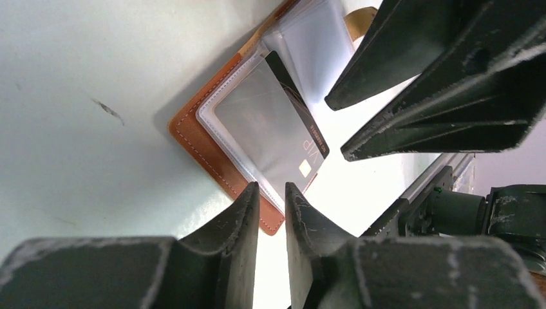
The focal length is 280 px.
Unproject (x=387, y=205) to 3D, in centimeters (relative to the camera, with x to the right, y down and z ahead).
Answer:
(13.2, 5.8, 31.9)

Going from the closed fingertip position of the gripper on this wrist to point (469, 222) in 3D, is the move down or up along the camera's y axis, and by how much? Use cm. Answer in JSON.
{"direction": "down", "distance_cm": 6.8}

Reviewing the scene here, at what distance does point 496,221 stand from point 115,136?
0.400m

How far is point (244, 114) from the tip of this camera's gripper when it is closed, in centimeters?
4.2

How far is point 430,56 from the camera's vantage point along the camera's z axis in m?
0.151

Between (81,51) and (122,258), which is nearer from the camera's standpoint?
(122,258)

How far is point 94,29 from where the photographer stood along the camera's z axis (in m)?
0.109

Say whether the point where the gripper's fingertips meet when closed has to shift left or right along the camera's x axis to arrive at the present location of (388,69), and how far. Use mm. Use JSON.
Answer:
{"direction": "right", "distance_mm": 66}

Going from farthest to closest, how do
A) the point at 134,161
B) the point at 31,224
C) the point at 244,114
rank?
the point at 244,114
the point at 134,161
the point at 31,224

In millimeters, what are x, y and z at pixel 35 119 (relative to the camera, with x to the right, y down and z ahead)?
(-87, -13, 99)

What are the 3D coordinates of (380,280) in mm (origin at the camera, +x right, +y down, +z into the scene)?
(12, 14, 31)

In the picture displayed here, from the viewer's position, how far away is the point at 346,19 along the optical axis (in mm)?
224

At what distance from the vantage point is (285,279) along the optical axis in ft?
0.673

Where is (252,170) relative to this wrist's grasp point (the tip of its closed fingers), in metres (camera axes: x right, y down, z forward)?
(-0.011, -0.009, 0.008)

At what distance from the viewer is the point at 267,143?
162 millimetres

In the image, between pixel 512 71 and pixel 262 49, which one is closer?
pixel 512 71

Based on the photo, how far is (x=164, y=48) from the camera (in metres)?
0.128

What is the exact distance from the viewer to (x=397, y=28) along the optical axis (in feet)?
0.441

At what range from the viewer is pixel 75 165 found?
0.109 metres

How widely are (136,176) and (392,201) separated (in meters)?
0.291

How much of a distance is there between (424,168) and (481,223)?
0.314 ft

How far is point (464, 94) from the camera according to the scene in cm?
11.7

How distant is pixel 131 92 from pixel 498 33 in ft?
0.452

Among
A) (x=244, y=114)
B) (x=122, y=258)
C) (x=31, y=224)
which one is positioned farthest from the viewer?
(x=244, y=114)

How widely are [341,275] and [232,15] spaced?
0.152 m

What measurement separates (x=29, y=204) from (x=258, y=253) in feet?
0.403

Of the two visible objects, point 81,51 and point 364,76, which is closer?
point 81,51
